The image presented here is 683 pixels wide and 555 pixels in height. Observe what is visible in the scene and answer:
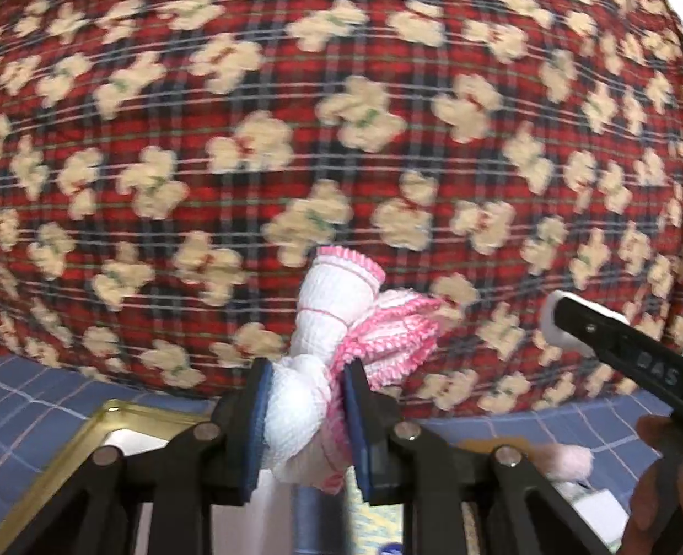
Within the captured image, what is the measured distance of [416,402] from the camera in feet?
1.309

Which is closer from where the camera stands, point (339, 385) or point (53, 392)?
point (339, 385)

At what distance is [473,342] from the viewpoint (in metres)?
0.380

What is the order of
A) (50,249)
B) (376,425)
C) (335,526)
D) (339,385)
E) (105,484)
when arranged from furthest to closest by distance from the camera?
(50,249), (335,526), (339,385), (376,425), (105,484)

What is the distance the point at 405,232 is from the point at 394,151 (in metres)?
0.079

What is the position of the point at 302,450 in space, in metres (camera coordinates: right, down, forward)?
(-0.013, 0.061, 0.108)

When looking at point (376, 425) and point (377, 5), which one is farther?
point (377, 5)

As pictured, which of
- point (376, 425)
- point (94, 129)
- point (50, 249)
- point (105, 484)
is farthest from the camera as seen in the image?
point (50, 249)

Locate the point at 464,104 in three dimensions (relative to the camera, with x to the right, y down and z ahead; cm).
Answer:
(12.6, -17.0, 28.8)

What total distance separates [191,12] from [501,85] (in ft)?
1.117

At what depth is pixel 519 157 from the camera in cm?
32.0

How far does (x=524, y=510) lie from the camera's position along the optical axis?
0.050 m

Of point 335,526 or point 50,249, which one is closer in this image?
point 335,526

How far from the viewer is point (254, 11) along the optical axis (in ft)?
0.863

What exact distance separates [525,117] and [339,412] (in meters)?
0.360

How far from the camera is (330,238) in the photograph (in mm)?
314

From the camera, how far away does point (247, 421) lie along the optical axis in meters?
0.081

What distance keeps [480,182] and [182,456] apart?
0.343 m

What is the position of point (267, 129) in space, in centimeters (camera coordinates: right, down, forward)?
(-6.5, -13.5, 28.0)

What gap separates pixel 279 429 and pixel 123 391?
1.208 feet

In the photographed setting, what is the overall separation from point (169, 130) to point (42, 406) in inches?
13.95

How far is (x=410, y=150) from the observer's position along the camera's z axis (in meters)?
0.298

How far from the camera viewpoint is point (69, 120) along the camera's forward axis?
0.812ft
